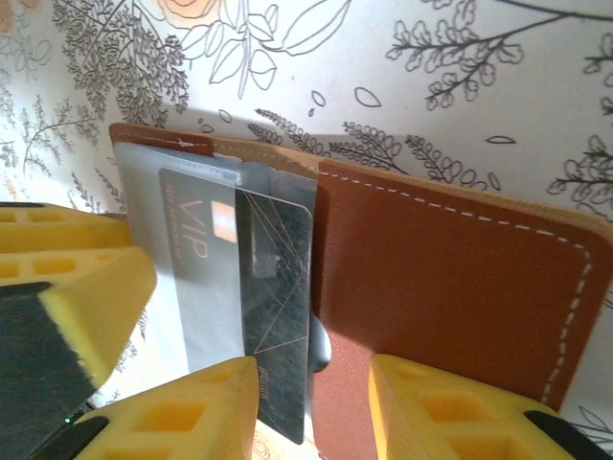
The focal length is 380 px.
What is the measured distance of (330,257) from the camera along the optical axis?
0.302ft

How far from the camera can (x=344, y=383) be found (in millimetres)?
104

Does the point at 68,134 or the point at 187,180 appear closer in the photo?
the point at 187,180

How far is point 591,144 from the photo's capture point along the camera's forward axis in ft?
0.203

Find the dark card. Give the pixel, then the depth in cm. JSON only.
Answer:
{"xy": [278, 307], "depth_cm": 10.4}

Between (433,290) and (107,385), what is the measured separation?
12.17 inches

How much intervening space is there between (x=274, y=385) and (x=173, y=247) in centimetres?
5.7

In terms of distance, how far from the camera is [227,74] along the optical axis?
0.105m

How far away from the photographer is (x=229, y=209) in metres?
0.103

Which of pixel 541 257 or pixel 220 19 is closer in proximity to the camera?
pixel 541 257

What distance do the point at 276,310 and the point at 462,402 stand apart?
0.173 ft

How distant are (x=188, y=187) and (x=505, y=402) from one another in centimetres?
9.5

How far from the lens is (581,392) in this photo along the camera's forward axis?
0.077 meters

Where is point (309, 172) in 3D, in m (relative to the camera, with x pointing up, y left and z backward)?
(0.015, 0.000, -0.095)

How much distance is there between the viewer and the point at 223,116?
0.112 metres

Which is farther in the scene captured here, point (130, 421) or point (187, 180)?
point (187, 180)

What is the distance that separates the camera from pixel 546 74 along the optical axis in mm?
62

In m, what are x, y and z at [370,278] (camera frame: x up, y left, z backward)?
(-0.011, -0.014, -0.088)
